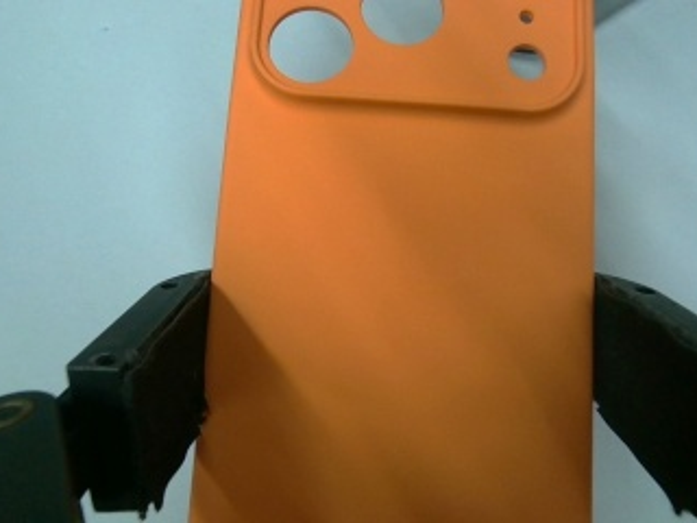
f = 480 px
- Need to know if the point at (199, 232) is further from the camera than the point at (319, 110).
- Yes.
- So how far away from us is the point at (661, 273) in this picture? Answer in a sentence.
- I'd estimate 5.6in.
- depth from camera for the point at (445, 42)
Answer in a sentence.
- I'd say 3.3in.
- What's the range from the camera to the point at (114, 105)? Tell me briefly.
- 6.3in from the camera.
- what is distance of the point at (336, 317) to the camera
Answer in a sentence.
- I'd say 3.1in.
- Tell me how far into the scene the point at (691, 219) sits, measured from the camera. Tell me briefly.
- Estimated at 5.7in.
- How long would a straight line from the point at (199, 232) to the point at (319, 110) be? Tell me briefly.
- About 3.2in, straight-line.
